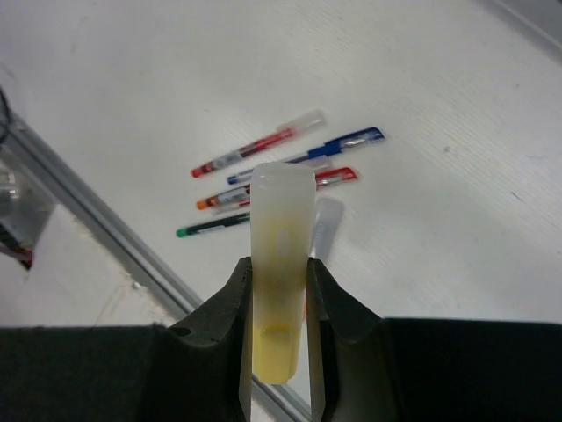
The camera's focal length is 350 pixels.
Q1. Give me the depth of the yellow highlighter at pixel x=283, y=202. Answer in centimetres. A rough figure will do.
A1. Its depth is about 13 centimetres.

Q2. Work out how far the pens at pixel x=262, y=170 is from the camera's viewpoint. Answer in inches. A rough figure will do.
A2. Somewhere near 5 inches.

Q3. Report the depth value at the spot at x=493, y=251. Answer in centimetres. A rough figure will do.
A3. I'd say 27 centimetres.

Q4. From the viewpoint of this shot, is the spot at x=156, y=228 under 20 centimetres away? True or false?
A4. False

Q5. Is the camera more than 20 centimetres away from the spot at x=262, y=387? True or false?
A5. True

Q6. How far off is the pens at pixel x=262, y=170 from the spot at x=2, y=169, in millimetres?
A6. ~442 millimetres

